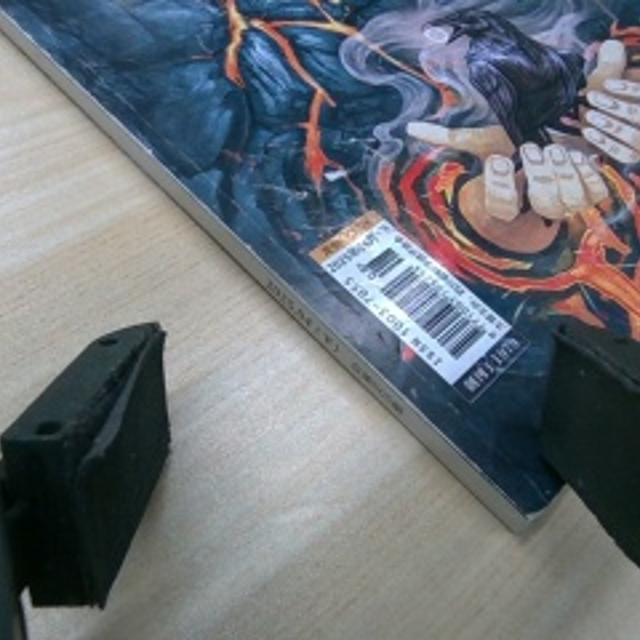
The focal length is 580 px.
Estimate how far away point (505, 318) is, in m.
0.117
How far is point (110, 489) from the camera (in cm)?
6.9
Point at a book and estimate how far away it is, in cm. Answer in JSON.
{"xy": [476, 169], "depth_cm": 13.9}
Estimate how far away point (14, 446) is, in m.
0.061
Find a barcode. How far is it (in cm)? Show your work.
Position in the image: (433, 310)
Edge pixels: (396, 275), (471, 346)
Apparent span = √((471 − 396)² + (346 − 275)²) = 103 px
Actual span ≈ 2.1 cm
Depth = focal length × actual span ÷ apparent span = 580 × 2.1 ÷ 103 = 11.8 cm
